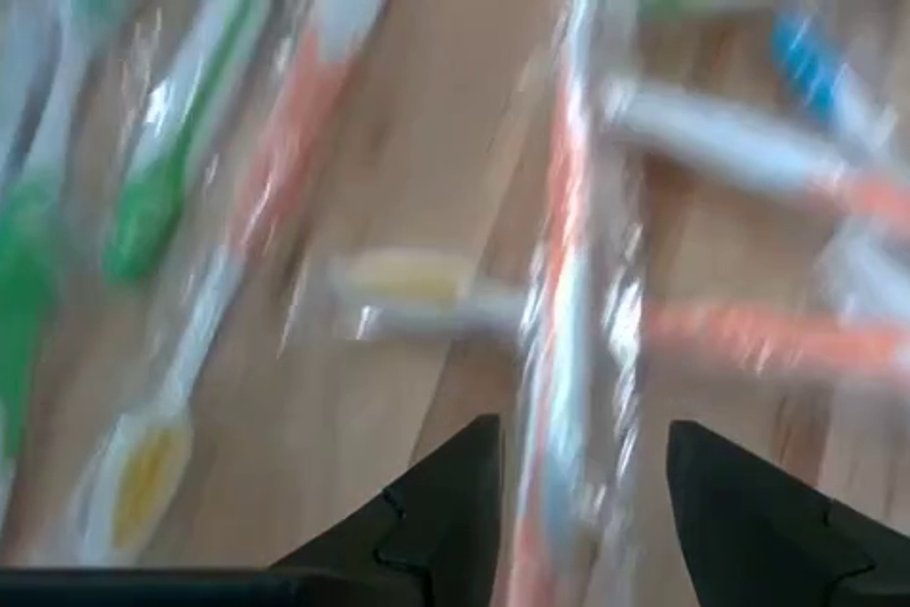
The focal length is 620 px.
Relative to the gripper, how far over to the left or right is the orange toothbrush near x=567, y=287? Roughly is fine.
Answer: My estimate is 3 mm to the left.
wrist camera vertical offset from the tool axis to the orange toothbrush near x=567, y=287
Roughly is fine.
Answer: Should be 22 mm up.
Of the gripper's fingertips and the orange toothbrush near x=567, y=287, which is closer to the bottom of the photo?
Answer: The gripper's fingertips are closer to the bottom edge than the orange toothbrush near x=567, y=287.
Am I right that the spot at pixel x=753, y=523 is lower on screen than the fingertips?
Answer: Yes.
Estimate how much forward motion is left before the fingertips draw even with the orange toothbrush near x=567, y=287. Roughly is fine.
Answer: Roughly 33 mm ahead of the tips.
